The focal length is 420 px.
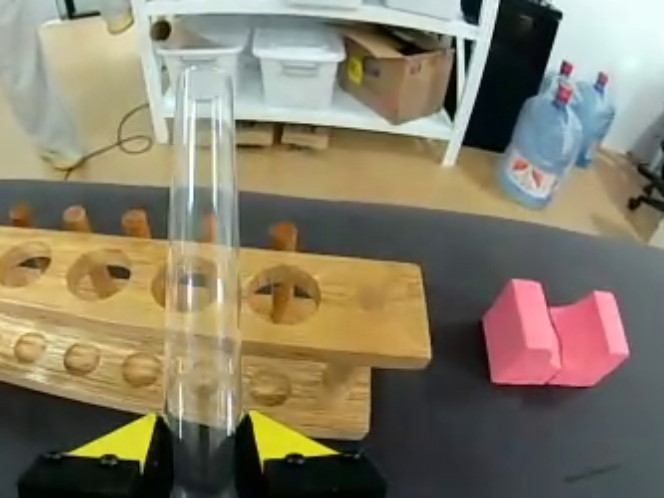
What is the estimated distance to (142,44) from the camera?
3.927 ft

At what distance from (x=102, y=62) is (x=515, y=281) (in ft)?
8.188

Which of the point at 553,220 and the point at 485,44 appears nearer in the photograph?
the point at 485,44

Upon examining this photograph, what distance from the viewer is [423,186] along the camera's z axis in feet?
5.040

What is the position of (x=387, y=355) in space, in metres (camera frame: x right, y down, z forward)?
(0.017, 0.029, 0.116)

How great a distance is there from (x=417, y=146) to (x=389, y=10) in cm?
63.3

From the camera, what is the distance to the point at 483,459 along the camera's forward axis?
0.597ft

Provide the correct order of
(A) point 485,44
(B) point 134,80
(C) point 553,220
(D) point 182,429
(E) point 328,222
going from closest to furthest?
1. (D) point 182,429
2. (E) point 328,222
3. (A) point 485,44
4. (C) point 553,220
5. (B) point 134,80

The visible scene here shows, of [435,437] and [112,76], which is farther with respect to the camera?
[112,76]

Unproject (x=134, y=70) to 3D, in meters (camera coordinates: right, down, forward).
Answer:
(-0.993, -0.977, 1.926)

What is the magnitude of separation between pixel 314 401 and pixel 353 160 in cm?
146.3

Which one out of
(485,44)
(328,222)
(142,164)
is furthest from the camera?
(142,164)

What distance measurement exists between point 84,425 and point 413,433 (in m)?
0.155

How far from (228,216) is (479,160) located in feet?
5.795

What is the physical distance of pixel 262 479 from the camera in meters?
0.077

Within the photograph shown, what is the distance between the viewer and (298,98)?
1.424m

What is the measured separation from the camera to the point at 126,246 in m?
0.126

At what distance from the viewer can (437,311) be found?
0.773ft

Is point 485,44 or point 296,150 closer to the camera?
point 485,44

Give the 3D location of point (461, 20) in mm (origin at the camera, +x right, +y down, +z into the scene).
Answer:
(478, -742, 1218)

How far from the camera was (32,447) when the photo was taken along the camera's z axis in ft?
0.468

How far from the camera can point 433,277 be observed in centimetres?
25.1

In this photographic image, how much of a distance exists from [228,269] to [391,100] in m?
1.440
